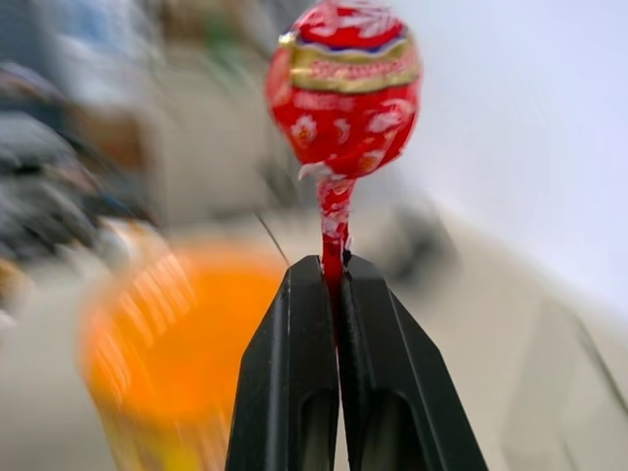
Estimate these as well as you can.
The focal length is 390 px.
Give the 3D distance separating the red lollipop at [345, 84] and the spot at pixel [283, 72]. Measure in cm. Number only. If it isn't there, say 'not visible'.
1.3
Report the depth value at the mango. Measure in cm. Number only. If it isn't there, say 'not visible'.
not visible
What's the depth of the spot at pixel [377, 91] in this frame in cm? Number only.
7.1
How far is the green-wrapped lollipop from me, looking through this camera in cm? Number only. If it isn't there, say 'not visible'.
not visible
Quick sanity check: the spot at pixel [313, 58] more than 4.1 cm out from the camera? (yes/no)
yes
